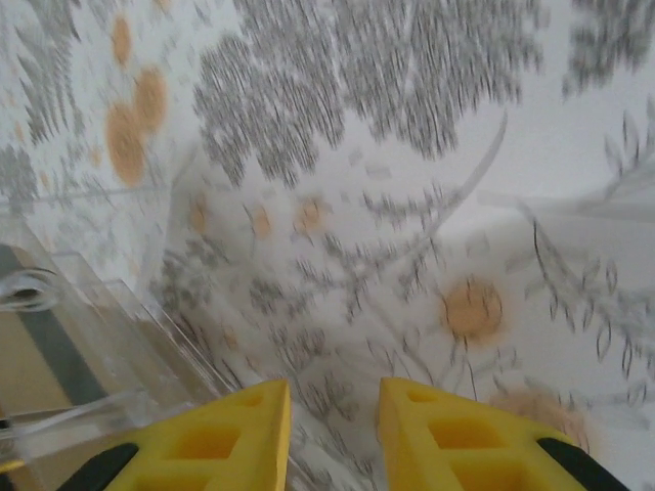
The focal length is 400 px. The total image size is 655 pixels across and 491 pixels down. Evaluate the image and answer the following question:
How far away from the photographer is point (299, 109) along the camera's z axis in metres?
0.145

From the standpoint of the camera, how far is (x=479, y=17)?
0.331 ft

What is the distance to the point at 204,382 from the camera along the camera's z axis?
219 mm

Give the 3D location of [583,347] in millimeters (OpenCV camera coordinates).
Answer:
(65, 26, 102)

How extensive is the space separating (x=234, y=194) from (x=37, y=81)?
23.7 centimetres

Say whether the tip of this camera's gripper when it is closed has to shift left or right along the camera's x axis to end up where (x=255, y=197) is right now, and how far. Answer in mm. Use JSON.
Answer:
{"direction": "left", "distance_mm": 33}

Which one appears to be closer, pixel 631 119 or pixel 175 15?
pixel 631 119

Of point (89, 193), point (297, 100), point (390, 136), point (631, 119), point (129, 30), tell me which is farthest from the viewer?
point (89, 193)

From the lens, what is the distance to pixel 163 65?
0.630 feet

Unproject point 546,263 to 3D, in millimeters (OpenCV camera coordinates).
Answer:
(56, 5, 104)

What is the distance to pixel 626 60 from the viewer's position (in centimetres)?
8.5

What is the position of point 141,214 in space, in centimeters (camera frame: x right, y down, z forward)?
(-11.2, -1.8, 23.6)

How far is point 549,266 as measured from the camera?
0.339 feet

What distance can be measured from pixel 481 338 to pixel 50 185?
35.5 centimetres

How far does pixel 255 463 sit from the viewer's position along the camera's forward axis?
0.194 ft

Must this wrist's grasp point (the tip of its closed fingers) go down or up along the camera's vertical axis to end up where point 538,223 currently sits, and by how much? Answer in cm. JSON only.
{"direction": "up", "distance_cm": 4.1}

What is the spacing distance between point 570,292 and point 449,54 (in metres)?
0.070

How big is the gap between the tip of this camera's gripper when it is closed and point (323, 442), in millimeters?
97

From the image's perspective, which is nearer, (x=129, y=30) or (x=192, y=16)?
(x=192, y=16)

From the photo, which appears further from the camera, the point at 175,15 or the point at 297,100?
the point at 175,15

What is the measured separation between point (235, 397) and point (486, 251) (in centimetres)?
7.7

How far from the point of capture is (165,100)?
197 millimetres

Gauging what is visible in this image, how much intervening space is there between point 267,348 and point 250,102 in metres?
0.109

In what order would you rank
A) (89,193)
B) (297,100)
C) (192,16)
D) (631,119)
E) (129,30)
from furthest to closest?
(89,193) > (129,30) > (192,16) > (297,100) > (631,119)

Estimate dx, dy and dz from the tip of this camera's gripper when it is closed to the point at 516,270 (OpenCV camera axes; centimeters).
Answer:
(5.0, -2.9, 1.5)

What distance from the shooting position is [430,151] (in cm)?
11.7

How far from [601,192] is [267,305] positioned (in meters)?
0.132
